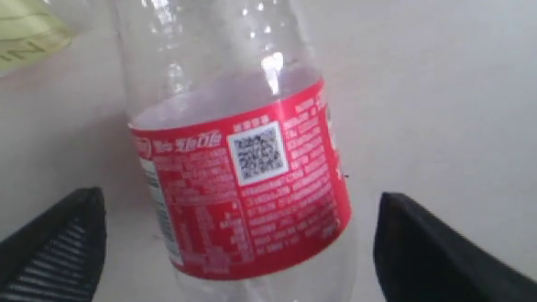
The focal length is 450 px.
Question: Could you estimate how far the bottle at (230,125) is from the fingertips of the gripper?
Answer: 27 millimetres from the fingertips.

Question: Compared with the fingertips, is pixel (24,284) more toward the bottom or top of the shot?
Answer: Pixel (24,284) is closer to the bottom edge than the fingertips.

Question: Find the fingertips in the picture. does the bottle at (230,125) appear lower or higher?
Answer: The bottle at (230,125) is higher in the picture.

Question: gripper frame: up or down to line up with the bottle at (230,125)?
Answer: Move the gripper up.

